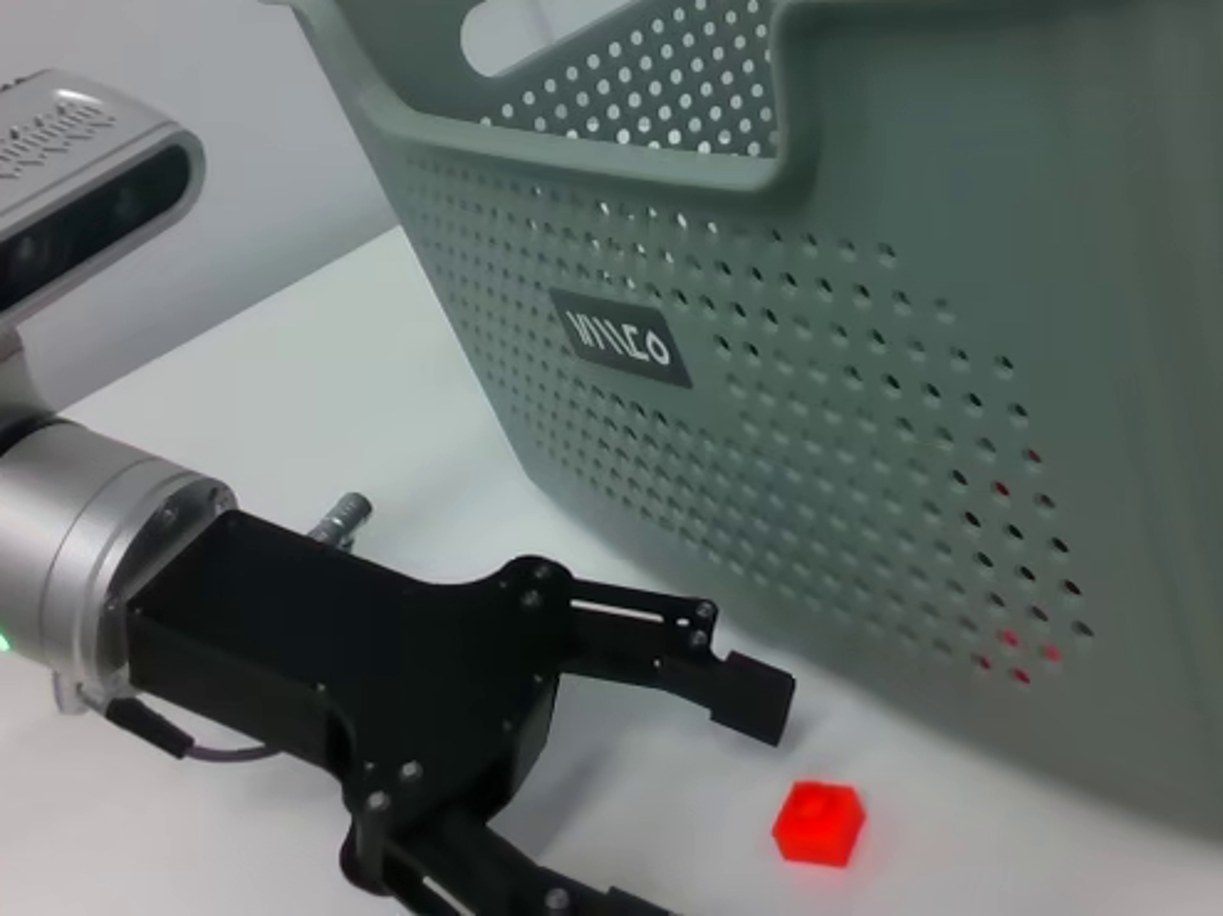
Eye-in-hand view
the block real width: 2.1 centimeters
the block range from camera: 35.0 centimeters
